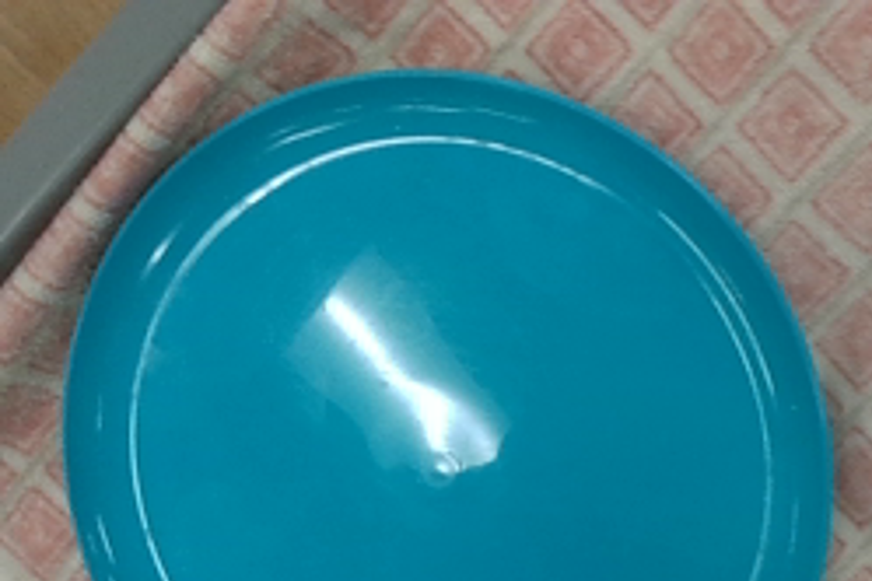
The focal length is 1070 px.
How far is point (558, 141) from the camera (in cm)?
23.3
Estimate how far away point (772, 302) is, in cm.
22.6
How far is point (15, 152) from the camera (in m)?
0.231
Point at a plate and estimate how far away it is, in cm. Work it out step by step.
Position in the image: (450, 460)
Opposite edges: (68, 455), (828, 455)
Size in the image = 828 - 68 = 760 px
Real size ≈ 17.6 cm
Depth = focal length × real size / size in the image = 1070 × 17.6 / 760 = 24.8 cm
